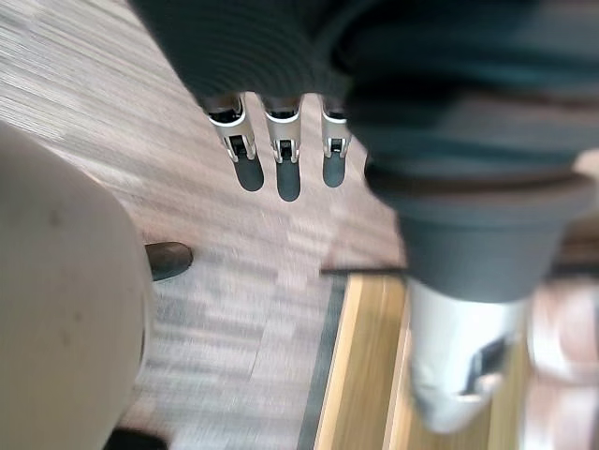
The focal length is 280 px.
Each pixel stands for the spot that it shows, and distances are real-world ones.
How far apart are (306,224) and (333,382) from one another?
13.15 inches

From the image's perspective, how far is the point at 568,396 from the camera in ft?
0.804

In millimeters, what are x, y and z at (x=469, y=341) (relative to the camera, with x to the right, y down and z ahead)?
(40, 27, 70)

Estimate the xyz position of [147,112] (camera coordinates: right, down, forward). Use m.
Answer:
(-0.305, -0.229, 0.537)

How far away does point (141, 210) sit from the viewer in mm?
514

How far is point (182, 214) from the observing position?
0.544 metres

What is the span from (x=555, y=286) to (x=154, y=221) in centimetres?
58.1

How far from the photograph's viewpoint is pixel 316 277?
2.160ft

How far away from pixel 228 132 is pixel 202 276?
1.559 ft

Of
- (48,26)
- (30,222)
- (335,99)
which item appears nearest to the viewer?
(335,99)

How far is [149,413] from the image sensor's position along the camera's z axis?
1.586 ft

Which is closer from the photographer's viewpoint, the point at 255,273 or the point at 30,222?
the point at 30,222

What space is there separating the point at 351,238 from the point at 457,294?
0.654 meters

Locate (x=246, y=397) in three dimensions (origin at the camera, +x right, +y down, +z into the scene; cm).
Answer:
(-12.0, 32.3, 55.8)

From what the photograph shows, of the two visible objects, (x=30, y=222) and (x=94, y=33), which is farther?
(x=94, y=33)

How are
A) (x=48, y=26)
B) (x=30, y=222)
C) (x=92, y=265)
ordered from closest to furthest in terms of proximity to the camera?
(x=30, y=222) → (x=92, y=265) → (x=48, y=26)

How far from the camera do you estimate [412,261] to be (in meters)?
0.071

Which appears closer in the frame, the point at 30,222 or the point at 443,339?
the point at 443,339

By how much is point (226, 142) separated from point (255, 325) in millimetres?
516

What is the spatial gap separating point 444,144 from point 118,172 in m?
0.589

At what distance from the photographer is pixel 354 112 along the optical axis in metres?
0.058

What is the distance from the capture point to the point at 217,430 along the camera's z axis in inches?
20.78

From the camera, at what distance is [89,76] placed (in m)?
0.501
